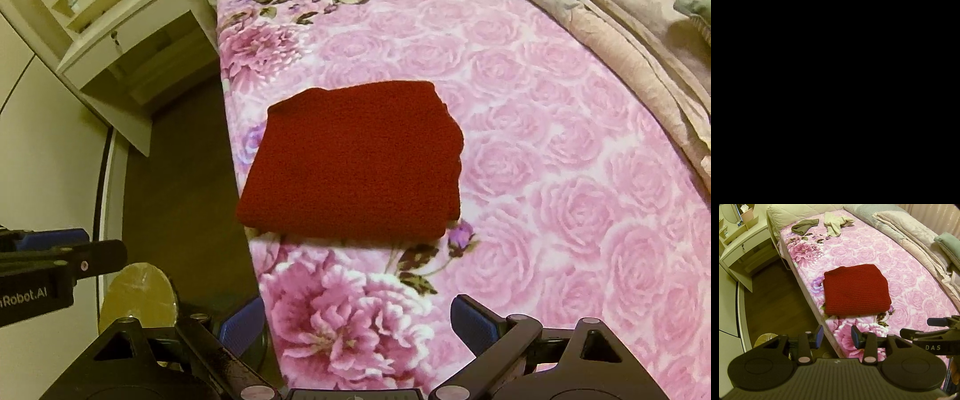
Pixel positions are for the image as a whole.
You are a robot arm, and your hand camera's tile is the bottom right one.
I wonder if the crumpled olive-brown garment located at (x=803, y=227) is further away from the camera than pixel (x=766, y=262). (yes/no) No.
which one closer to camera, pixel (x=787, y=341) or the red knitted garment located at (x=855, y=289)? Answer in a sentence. Of pixel (x=787, y=341) and the red knitted garment located at (x=855, y=289), the lower depth value goes to pixel (x=787, y=341).
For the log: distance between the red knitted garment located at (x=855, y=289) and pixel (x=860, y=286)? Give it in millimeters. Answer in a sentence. The estimated distance from pixel (x=860, y=286) to the red knitted garment located at (x=855, y=289) is 25 mm.
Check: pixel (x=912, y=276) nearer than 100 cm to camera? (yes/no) Yes.
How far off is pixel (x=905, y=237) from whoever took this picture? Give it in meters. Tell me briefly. Pixel (x=905, y=237) has a depth from the camera of 0.629 m.
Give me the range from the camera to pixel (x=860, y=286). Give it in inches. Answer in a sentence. From the viewpoint of this photo, pixel (x=860, y=286) is 17.1 in away.
